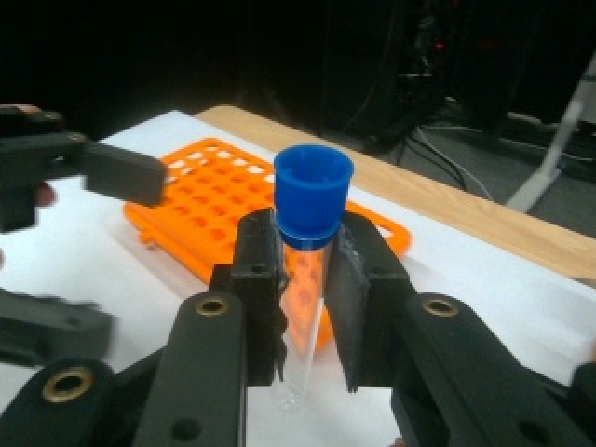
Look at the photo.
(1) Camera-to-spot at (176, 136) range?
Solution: 53.5 centimeters
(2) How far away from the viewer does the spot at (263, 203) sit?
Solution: 33.8 centimeters
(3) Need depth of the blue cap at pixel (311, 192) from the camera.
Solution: 7.3 centimeters
